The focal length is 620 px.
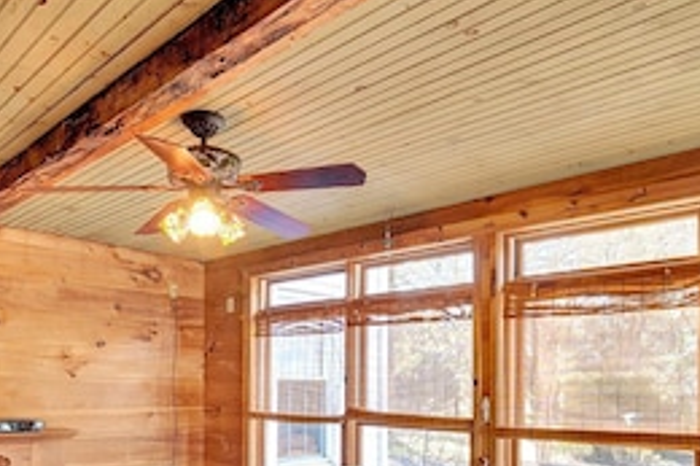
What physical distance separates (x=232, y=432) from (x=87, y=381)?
1251 millimetres

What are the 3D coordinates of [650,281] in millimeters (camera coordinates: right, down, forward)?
(1416, 286, 3197)

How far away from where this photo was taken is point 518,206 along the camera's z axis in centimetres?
370

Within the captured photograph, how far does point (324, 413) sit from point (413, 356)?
0.90m

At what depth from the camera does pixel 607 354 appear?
10.8ft

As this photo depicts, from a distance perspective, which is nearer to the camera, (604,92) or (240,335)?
(604,92)

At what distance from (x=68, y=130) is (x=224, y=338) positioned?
9.60 feet

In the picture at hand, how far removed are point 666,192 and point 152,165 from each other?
2.47m

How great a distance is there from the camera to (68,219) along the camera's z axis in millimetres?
4139

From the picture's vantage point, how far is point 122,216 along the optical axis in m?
4.09

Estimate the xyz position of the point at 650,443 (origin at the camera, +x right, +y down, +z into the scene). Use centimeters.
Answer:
(144, 105, 305)

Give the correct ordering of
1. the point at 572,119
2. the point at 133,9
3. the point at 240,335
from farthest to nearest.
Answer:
the point at 240,335, the point at 572,119, the point at 133,9

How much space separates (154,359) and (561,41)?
154 inches

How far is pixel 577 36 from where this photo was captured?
2191 millimetres

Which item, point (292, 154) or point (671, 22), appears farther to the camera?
point (292, 154)

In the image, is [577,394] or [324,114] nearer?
[324,114]

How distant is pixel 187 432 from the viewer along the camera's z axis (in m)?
5.02

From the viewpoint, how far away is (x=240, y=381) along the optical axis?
16.2 feet

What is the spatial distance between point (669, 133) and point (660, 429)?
1360mm

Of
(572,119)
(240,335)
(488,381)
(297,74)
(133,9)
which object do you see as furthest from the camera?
(240,335)

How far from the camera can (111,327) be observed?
15.5 feet

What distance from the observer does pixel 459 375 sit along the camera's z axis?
3772mm

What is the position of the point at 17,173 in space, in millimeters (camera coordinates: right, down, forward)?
(-1629, -262, 2973)
